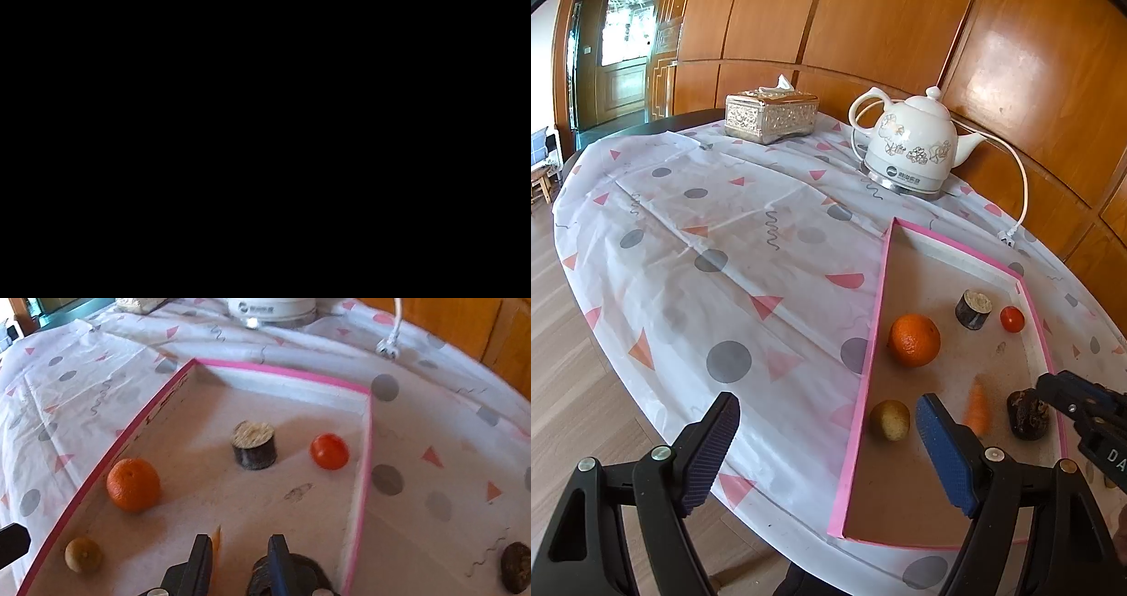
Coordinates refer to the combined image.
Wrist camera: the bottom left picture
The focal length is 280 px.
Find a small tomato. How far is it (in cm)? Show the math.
Position in the image: (329, 450)
Edge pixels: (316, 437), (343, 467)
Span in the image = √((343 - 316)² + (467 - 437)²) = 40 px
Physical span ≈ 3.1 cm
Depth = focal length · physical span / span in the image = 280 · 3.1 / 40 = 21.7 cm
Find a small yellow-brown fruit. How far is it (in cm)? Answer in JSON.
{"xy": [83, 554], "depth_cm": 15.9}
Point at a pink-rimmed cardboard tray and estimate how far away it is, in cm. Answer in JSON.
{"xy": [363, 479], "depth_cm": 17.4}
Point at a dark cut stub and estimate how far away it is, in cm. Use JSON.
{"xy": [254, 445], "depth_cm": 20.1}
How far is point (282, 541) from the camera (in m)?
0.11
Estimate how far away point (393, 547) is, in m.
0.17
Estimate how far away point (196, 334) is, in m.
0.38
